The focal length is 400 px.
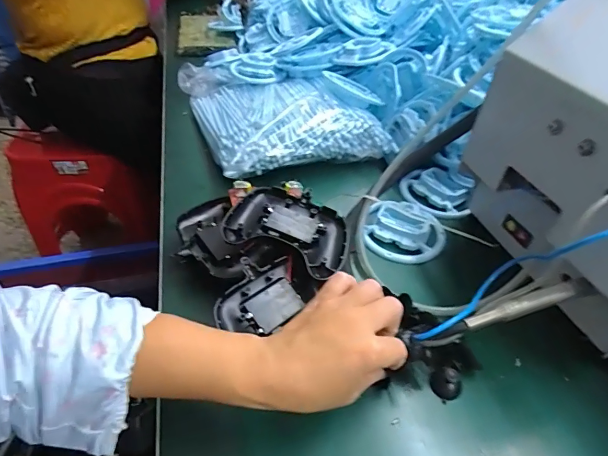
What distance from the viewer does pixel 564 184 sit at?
0.347 metres

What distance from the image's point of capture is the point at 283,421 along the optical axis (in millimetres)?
324

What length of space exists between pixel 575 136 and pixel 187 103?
0.587m

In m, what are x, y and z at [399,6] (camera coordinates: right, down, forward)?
(0.177, -0.415, 0.764)

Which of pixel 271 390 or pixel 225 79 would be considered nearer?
pixel 271 390

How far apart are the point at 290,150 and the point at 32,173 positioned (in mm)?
874

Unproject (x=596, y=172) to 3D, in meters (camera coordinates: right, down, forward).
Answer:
(0.220, -0.042, 0.313)

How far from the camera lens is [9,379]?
0.793 ft

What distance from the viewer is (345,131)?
1.825 ft

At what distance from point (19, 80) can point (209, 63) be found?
19.78 inches

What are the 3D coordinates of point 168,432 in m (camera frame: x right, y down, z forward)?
(-0.103, 0.154, 0.301)

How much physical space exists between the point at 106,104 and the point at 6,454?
27.53 inches

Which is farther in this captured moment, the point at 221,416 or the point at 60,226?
the point at 60,226

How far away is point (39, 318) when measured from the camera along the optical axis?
258 mm

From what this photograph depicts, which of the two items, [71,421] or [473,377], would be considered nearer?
[71,421]

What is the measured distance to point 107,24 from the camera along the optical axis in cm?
96.7

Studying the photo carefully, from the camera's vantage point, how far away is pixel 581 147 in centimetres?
31.5

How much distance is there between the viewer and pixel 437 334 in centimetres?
34.1

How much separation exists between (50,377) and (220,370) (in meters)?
0.108

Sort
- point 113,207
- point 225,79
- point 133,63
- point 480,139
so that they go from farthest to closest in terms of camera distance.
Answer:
point 113,207, point 133,63, point 225,79, point 480,139

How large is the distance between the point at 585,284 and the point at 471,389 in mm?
133

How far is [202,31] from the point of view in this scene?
0.988m

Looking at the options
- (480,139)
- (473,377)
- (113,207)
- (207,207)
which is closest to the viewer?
(473,377)
